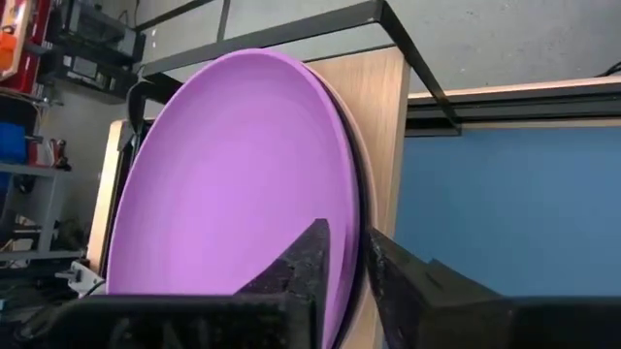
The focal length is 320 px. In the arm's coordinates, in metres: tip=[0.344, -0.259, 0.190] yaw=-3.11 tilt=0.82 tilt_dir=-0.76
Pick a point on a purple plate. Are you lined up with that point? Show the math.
Purple plate: pixel (243, 173)
Spot straight below the gripper: (344, 229)
Gap right in the image ~ -0.089 m
Gap up in the image ~ 0.036 m
Image right, in the arm's axes = (cos(yaw), sin(yaw)) = (cos(-3.11), sin(-3.11)) = (-1.000, -0.032)
Image up, in the arm's axes = (-sin(yaw), cos(yaw)) = (0.032, -1.000)
Move = gap right * image right + gap up * image up = -0.089 * (-1.000, -0.032) + 0.036 * (0.032, -1.000) = (0.090, -0.033) m
Goal = tip + move = (0.344, -0.259) + (0.090, -0.033) = (0.434, -0.292) m
Length of the move = sqrt(0.090**2 + (-0.033)**2) = 0.096 m
Lined up (within 0.02 m)? 0.096 >= 0.02, so no
